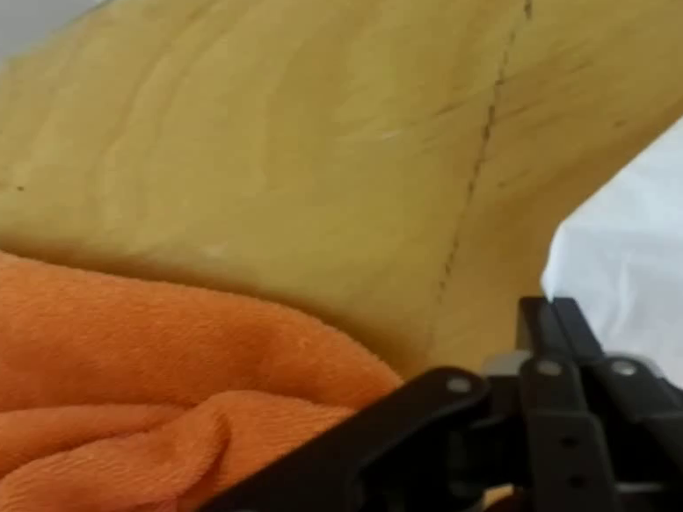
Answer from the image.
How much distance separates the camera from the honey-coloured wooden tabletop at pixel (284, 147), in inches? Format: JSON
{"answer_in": 7.6}
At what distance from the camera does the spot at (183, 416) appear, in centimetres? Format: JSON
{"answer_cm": 20.1}
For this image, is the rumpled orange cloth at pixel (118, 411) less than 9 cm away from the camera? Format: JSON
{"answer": false}
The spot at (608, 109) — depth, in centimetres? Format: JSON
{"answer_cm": 17.2}
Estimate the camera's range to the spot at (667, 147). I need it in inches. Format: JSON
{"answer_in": 6.4}
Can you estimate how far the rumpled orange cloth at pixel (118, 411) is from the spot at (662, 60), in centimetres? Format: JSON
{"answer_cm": 18.9}
